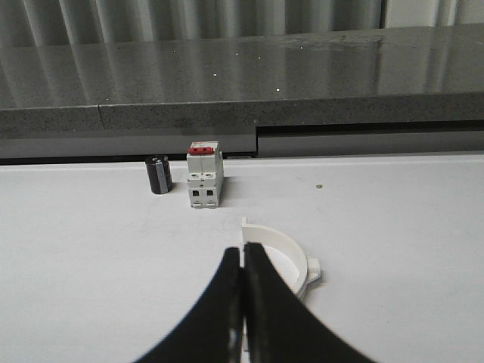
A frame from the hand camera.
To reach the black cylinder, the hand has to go left.
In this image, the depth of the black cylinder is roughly 48.6cm.
